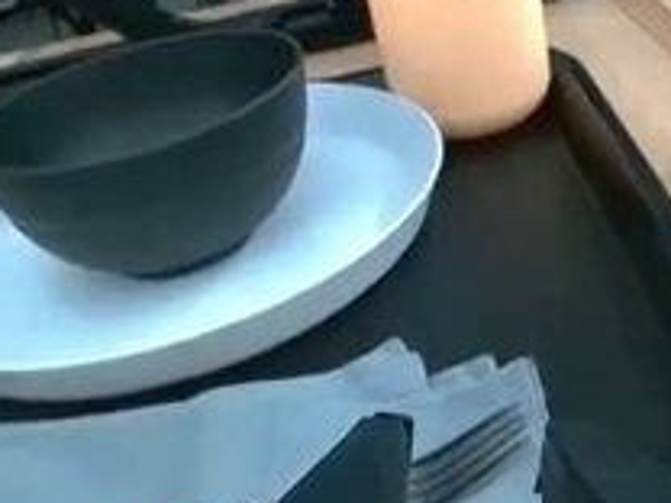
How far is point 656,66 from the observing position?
57.1 centimetres

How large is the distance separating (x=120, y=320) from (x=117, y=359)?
2.33 inches

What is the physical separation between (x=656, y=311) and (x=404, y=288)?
0.102m

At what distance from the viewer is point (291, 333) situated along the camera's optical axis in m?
0.402

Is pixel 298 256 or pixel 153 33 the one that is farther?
pixel 153 33

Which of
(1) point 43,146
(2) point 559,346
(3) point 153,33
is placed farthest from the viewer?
(3) point 153,33

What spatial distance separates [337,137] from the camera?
1.768ft

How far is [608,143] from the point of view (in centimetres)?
45.5

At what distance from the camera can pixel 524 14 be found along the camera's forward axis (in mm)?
508

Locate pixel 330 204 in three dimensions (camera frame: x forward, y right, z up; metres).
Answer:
(0.485, -0.002, 0.021)

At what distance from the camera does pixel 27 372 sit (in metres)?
0.390

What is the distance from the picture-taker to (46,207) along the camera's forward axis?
0.417 meters

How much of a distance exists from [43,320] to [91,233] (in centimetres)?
5.6

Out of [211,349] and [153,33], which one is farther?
[153,33]

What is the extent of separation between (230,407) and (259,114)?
124mm

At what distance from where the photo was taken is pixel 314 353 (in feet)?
1.306

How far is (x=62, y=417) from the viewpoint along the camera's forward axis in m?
0.399

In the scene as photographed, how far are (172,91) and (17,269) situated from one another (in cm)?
11.1

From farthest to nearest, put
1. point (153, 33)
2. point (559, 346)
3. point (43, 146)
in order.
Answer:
point (153, 33) → point (43, 146) → point (559, 346)

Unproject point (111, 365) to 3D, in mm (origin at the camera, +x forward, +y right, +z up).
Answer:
(384, -81, -42)

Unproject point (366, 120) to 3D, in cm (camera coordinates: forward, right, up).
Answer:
(53.0, 1.6, 6.5)

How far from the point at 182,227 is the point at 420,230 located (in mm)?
106
